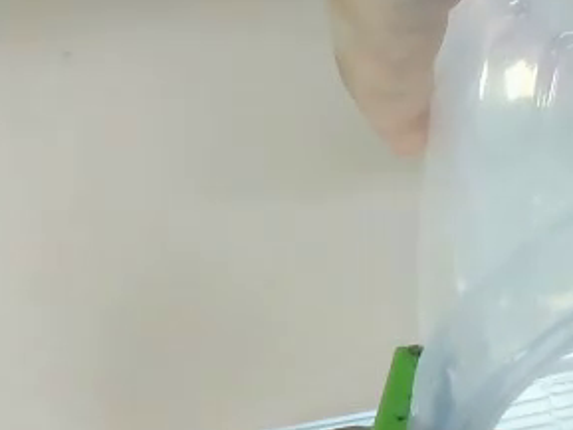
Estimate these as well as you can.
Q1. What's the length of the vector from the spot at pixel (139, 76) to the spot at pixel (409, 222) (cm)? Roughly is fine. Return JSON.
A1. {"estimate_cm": 17}

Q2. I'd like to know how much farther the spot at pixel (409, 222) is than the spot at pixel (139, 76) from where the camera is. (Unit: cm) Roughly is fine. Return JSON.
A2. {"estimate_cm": 6}

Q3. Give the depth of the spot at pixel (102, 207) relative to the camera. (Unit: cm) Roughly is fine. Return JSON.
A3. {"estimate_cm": 41}

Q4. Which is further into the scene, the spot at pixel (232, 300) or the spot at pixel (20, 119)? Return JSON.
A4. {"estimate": "spot at pixel (232, 300)"}

